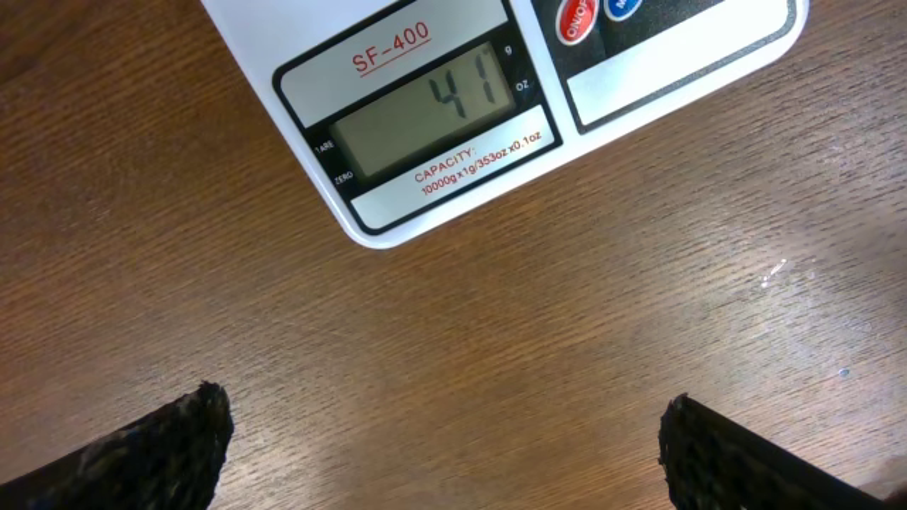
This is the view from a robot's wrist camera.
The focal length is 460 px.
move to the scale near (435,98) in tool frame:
Left: 0.5cm, then up: 5.5cm, then forward: 6.9cm.
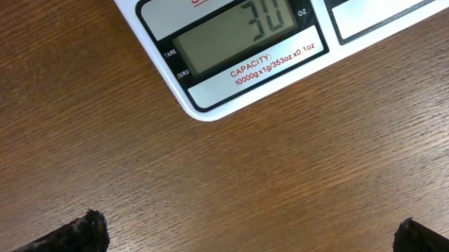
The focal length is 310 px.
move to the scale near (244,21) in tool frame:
Left: 0.5cm, then up: 5.5cm, then forward: 6.9cm.
